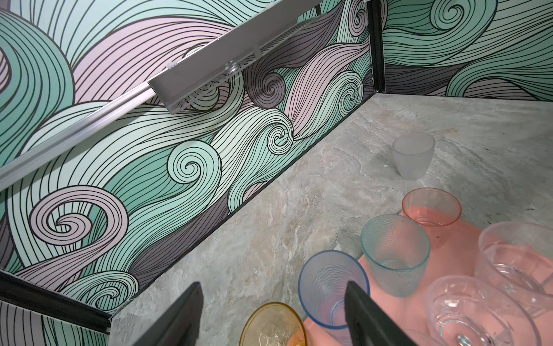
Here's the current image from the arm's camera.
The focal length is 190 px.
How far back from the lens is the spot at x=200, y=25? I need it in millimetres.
Roughly 456 millimetres from the viewpoint.
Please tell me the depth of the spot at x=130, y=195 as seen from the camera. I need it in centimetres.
Estimated at 50.5 centimetres.
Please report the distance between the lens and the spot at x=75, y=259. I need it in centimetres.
48.9 centimetres or so.
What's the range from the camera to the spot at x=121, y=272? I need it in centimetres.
The camera is 55.1 centimetres from the spot at x=121, y=272.
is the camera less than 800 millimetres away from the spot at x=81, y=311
yes
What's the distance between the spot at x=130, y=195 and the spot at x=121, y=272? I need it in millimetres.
Straight line: 223 millimetres.
